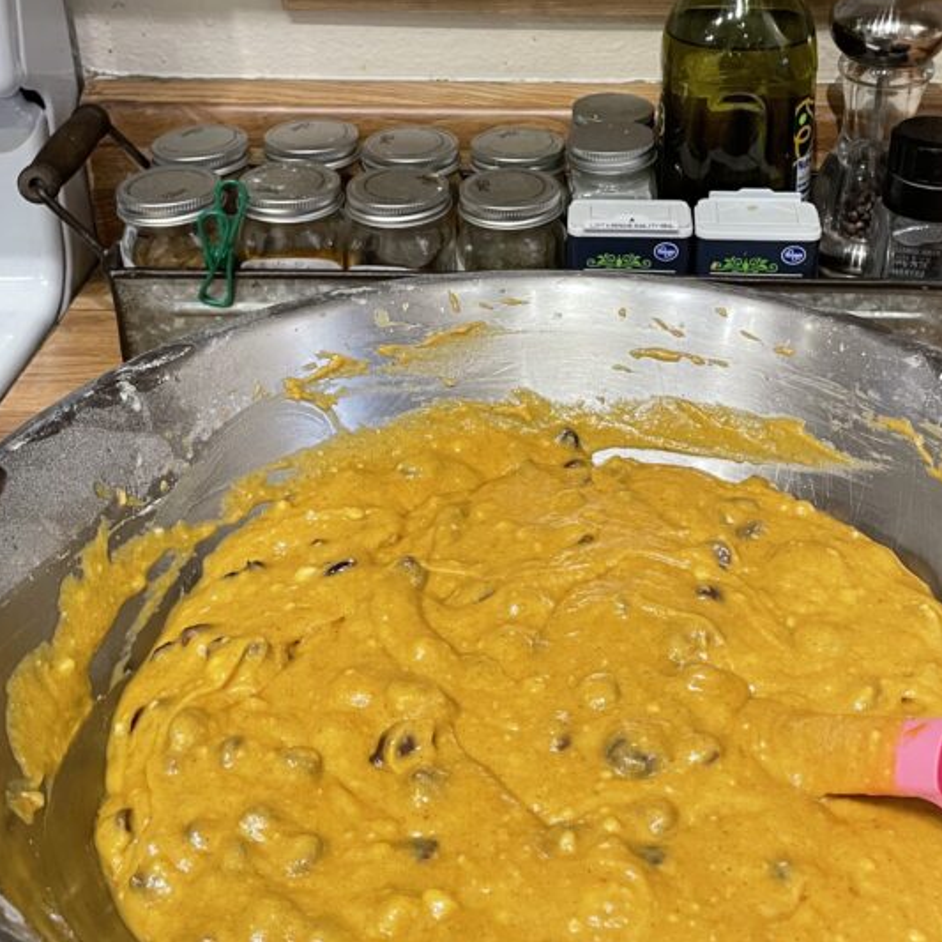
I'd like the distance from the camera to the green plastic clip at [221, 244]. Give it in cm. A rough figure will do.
92 centimetres.

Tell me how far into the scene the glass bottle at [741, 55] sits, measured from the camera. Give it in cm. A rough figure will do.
93 centimetres.

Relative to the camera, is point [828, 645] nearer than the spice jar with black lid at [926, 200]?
Yep.

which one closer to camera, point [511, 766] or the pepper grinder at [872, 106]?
Point [511, 766].

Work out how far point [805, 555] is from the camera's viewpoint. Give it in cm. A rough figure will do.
83 centimetres.

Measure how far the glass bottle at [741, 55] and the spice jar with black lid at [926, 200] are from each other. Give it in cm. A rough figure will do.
11 centimetres.

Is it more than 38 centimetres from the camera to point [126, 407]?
Yep.

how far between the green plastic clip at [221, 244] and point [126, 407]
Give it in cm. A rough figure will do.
12 centimetres.

